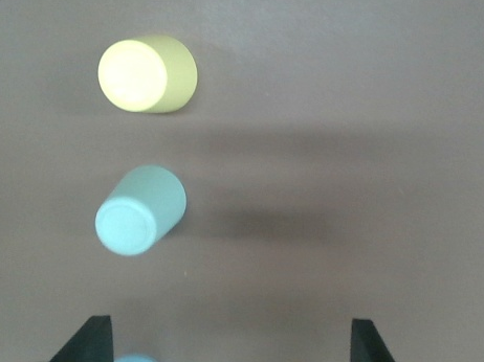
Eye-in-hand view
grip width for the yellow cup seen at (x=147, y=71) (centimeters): 6.2
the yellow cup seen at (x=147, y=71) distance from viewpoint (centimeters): 32.1
